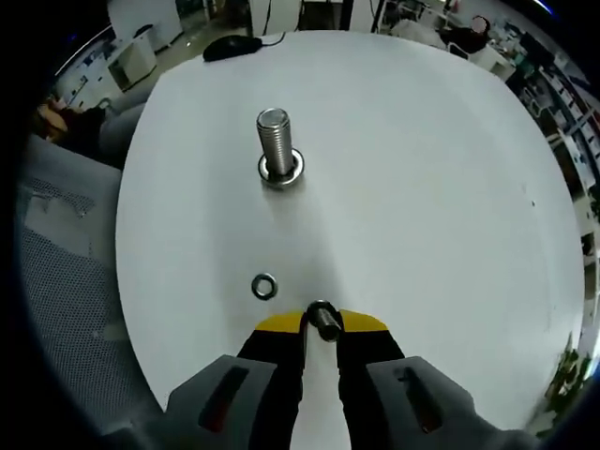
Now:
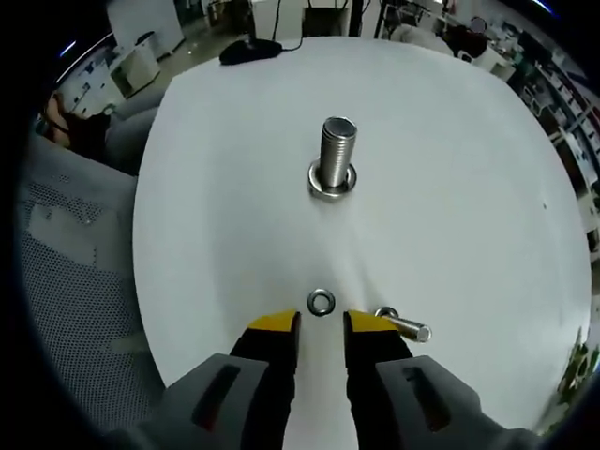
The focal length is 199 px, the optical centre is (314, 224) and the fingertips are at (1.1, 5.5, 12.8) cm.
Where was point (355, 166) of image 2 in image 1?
[304, 154]
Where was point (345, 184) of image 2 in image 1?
[292, 172]
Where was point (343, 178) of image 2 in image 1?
[289, 167]
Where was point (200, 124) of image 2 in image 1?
[179, 120]
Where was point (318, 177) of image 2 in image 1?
[267, 167]
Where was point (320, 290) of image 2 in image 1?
[264, 274]
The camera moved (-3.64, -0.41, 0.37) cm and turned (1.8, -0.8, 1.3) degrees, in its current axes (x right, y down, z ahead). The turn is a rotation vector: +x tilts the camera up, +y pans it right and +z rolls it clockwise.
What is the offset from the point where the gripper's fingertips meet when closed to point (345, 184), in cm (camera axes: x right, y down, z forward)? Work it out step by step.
In image 1: (292, 172)
Lens distortion: small
Without the rotation = (292, 172) rotated by (-1.8, 0.8, -1.3) degrees = (294, 179)
Disparity in x = 294 - 345 = -51 px
Pixels from centre = 294 - 314 = -20 px
Depth = (focal length × move right - pixels from centre × move ahead) / disparity = (199 × (-3.64) - (-20) × 0.37) / (-51) = (-724.36 - (-7.4)) / (-51) = -716.96 / (-51) = 14.1 cm
Right of the camera = (x - centre x) × depth / focal length = (345 - 314) × 14.1 / 199 = 2.2 cm
Down from the camera = (y - centre y) × depth / focal length = (184 - 224) × 14.1 / 199 = -2.8 cm
Offset = (right, down, depth) - fingertips = (2.2, -2.8, 14.1) - (1.1, 5.5, 12.8) = (1.1, -8.3, 1.3) cm
Would the fingertips close on that exact spot? no
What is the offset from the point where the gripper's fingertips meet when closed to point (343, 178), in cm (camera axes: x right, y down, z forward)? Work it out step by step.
In image 1: (289, 167)
Lens distortion: small
Without the rotation = (289, 167) rotated by (-1.8, 0.8, -1.3) degrees = (291, 174)
Disparity in x = 291 - 343 = -52 px
Pixels from centre = 291 - 314 = -23 px
Depth = (focal length × move right - pixels from centre × move ahead) / disparity = (199 × (-3.64) - (-23) × 0.37) / (-52) = (-724.36 - (-8.51)) / (-52) = -715.85 / (-52) = 13.8 cm
Right of the camera = (x - centre x) × depth / focal length = (343 - 314) × 13.8 / 199 = 2.0 cm
Down from the camera = (y - centre y) × depth / focal length = (178 - 224) × 13.8 / 199 = -3.2 cm
Offset = (right, down, depth) - fingertips = (2.0, -3.2, 13.8) - (1.1, 5.5, 12.8) = (0.9, -8.7, 1.0) cm
Would the fingertips close on that exact spot? no
